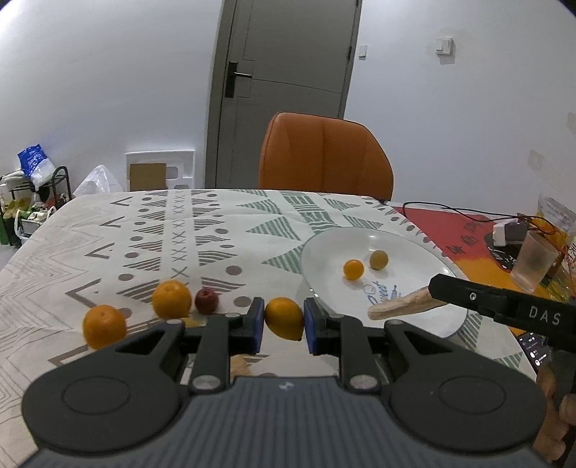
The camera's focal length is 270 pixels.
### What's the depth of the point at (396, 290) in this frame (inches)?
12.2

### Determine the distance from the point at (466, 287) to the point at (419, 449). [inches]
5.5

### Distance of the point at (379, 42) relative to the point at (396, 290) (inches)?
61.2

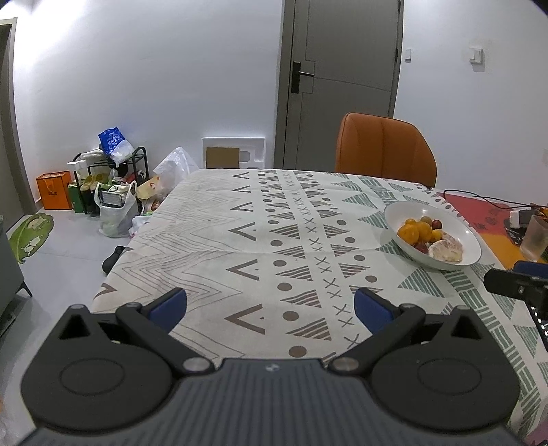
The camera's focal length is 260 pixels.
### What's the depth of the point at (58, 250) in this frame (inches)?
53.9

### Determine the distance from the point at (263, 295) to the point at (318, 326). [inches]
3.0

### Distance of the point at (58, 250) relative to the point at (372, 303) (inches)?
80.2

